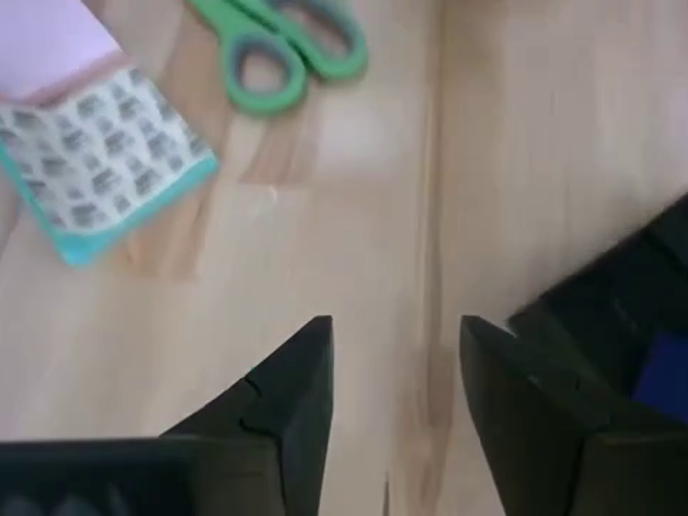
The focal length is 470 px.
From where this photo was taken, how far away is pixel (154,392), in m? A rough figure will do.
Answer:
0.18 m.
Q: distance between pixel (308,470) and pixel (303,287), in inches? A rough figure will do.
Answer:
5 in.
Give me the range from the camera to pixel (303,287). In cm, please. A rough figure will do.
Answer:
19 cm.
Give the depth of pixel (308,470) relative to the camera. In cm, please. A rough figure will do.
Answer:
8 cm.
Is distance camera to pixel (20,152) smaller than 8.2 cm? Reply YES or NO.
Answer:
NO.
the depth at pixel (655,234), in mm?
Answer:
153 mm.
